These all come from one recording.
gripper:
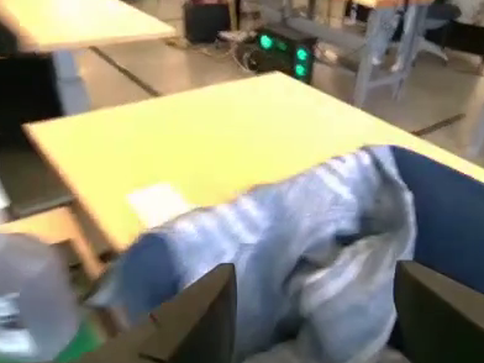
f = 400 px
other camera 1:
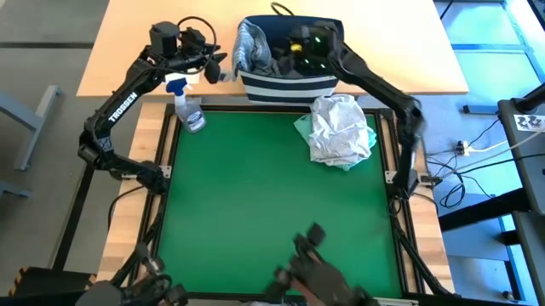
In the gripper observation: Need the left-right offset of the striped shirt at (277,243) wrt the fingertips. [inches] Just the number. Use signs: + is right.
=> -0.4
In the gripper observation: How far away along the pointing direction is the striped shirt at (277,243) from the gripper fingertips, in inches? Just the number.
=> 7.6
